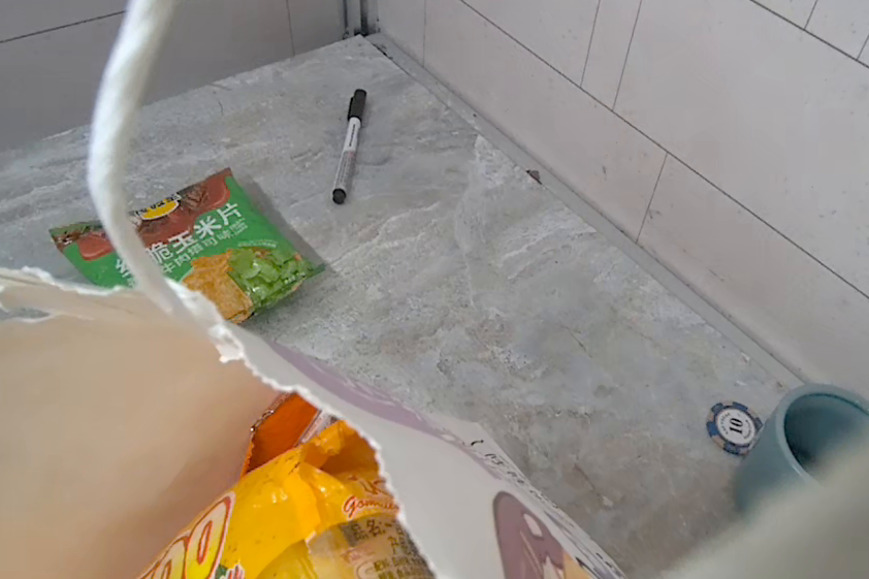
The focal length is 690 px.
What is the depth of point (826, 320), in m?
0.511
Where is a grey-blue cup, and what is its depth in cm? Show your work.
Pixel: (826, 420)
Edge pixels: (734, 481), (858, 396)
Size in the image = √((858 − 734)² + (481 − 396)²) = 150 px
Actual size ≈ 8.9 cm
Depth = focal length × actual size / size in the image = 690 × 8.9 / 150 = 40.9 cm
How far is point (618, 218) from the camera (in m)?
0.624
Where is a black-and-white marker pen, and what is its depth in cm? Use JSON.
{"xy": [344, 171], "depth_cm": 58.4}
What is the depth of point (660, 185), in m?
0.573
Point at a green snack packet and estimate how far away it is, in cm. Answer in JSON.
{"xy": [206, 231], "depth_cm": 50.6}
